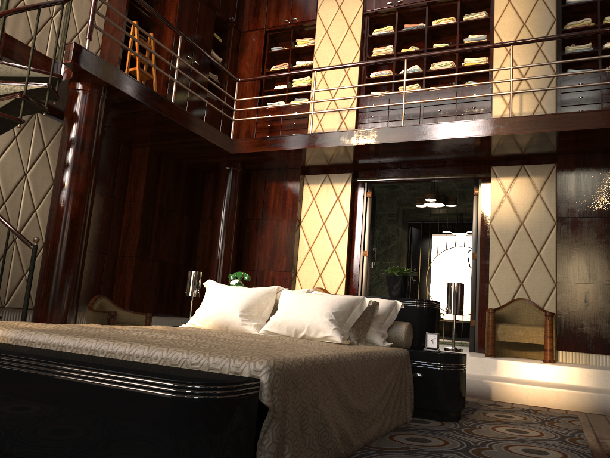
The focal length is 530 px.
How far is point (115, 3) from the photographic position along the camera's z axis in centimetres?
552

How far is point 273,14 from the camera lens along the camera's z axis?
22.7 ft

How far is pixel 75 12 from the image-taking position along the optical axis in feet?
17.0

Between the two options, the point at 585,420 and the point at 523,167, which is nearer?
the point at 585,420

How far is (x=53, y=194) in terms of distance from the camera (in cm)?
408

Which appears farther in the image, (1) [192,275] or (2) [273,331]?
(1) [192,275]

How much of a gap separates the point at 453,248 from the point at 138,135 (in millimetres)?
4350

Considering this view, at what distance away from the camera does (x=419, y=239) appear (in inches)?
295

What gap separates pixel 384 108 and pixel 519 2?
5.72 ft

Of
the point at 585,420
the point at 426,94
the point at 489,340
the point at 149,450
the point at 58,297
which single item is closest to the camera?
the point at 149,450

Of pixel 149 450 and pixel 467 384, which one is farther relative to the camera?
pixel 467 384

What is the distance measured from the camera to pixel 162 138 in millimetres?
5469

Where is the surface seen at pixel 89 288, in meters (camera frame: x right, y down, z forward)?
(-2.18, 0.61, 5.34)

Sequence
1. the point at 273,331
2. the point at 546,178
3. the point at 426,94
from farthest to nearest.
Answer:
the point at 426,94
the point at 546,178
the point at 273,331

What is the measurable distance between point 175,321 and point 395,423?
4197 millimetres

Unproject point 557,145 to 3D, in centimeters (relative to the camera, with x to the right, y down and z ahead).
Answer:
(229, -76, 479)

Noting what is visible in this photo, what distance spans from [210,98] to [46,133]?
7.10 feet

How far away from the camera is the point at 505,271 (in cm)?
513

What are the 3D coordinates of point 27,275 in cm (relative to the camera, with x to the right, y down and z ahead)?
(-248, 42, 472)

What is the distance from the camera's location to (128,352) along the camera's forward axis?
1671 mm

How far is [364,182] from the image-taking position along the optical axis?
605 cm

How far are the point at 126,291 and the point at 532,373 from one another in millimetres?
3964

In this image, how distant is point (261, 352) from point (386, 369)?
3.08 feet
